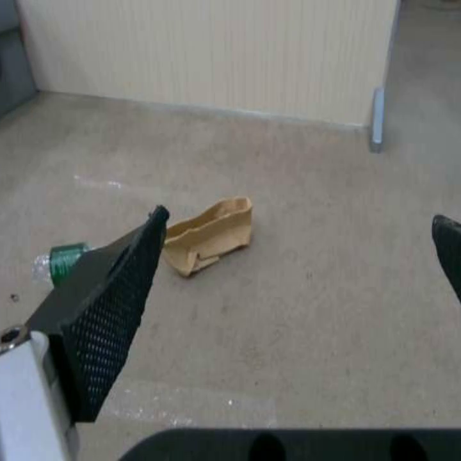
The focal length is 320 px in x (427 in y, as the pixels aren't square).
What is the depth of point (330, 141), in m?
1.021
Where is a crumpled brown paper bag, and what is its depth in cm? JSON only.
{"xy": [211, 233], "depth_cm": 62.0}
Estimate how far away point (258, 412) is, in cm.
44.8
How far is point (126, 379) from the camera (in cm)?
47.2
